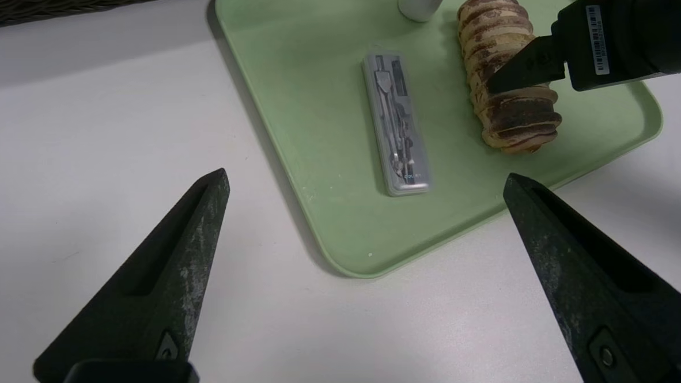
Is the spot at pixel (149, 179) less than 12 centimeters away from where the picture was taken? Return a boolean. False
I want to know how far the spot at pixel (458, 60) is from the camera. A rough figure will do. 35 centimeters.
Report the depth value at the spot at pixel (526, 162). A rough figure will do. 33 centimeters.
which of the spot at pixel (589, 145) and the spot at pixel (388, 163) does the camera see from farther away The spot at pixel (589, 145).
Distance of the spot at pixel (439, 83) from the lens? A rough figure will do. 33 centimeters.
